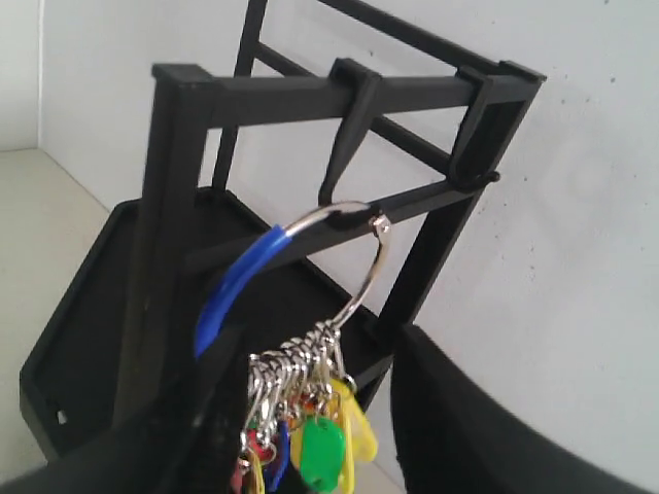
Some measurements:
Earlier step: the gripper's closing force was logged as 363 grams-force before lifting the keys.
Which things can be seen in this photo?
A black rack with hooks, a large metal ring with a bunch of small rings and colourful tags, dark gripper fingers and a pale wall.
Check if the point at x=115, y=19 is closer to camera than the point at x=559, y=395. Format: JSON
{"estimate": false}
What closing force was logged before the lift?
The logged closing force was 363 grams-force.
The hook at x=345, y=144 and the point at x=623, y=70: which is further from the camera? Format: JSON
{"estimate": "point at x=623, y=70"}
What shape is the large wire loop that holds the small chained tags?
Curved, like a ring
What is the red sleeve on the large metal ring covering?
The sleeve is blue, not red; it covers part of the ring's curved wire.
